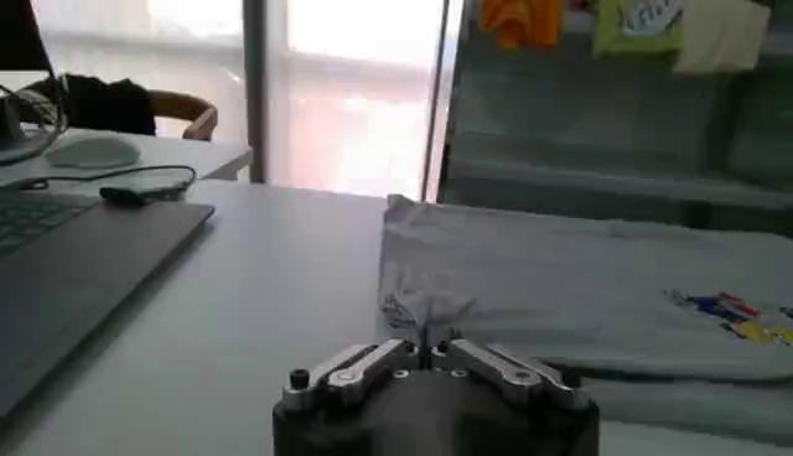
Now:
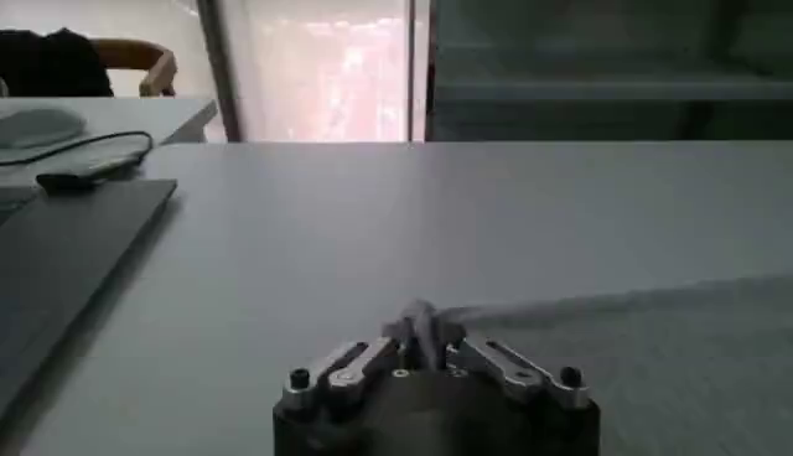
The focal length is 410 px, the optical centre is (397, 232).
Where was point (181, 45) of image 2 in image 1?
[224, 104]
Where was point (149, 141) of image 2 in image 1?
[192, 175]
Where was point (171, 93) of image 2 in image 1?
[210, 141]
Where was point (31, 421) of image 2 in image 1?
[78, 373]
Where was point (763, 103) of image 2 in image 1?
[757, 211]
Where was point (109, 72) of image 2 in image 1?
[157, 119]
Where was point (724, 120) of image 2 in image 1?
[722, 223]
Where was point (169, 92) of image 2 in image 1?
[208, 140]
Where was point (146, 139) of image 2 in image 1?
[190, 173]
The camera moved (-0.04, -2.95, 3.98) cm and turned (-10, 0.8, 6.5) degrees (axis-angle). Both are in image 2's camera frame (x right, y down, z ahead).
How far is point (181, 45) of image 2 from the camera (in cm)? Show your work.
Match in image 1: (224, 104)
Lens distortion: small
Without the rotation = (224, 104) rotated by (10, -0.8, -6.5) degrees = (186, 42)
Shift in x = 186 - 181 = 5 px, too small to triangulate
Depth ≈ 146.9 cm
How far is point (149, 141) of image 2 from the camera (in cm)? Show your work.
Match in image 1: (192, 175)
Lens distortion: small
Without the rotation = (192, 175) rotated by (10, -0.8, -6.5) degrees = (168, 124)
Shift in x = 168 - 149 = 19 px
Pixels from centre = 168 - 397 = -229 px
Depth = (focal length · move right - pixels from centre · move ahead) / shift = (410 · (-0.04) - (-229) · 3.98) / 19 = (-16.4 - (-911.42)) / 19 = 895.02 / 19 = 47.1 cm
